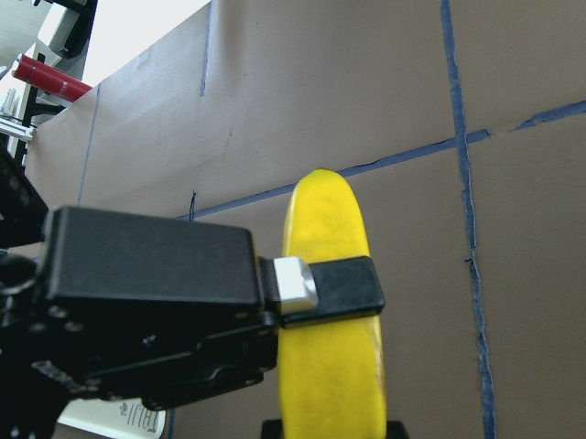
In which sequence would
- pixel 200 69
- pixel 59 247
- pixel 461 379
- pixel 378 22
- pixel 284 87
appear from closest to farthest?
pixel 59 247 → pixel 461 379 → pixel 378 22 → pixel 284 87 → pixel 200 69

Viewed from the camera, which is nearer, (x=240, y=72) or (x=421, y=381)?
(x=421, y=381)

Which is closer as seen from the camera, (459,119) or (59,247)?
(59,247)

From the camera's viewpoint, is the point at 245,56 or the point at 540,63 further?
the point at 245,56

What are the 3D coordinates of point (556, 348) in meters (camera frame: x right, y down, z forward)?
(0.190, 0.095, 0.306)

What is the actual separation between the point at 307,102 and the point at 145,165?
36.9 centimetres

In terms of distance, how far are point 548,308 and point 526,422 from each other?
8.4 cm

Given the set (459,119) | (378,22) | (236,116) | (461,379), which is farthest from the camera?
(236,116)

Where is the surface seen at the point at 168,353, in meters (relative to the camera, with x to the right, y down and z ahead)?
(-0.039, 0.042, 0.130)

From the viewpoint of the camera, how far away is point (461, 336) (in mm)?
349

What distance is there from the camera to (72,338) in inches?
4.51

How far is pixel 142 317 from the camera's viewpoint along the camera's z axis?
0.360 feet

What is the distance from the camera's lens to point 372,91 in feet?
1.540

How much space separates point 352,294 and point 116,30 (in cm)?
137.4

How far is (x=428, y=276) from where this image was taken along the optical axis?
0.378 metres

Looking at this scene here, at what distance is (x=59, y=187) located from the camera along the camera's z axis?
39.56 inches

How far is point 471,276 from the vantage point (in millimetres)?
355

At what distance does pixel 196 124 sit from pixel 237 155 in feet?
0.434

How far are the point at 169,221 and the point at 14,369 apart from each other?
6.8 centimetres

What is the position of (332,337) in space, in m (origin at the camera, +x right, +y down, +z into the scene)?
(0.012, 0.036, 0.127)

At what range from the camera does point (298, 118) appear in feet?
1.757

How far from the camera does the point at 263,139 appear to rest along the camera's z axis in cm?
56.9

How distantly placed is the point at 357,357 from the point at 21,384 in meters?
0.106
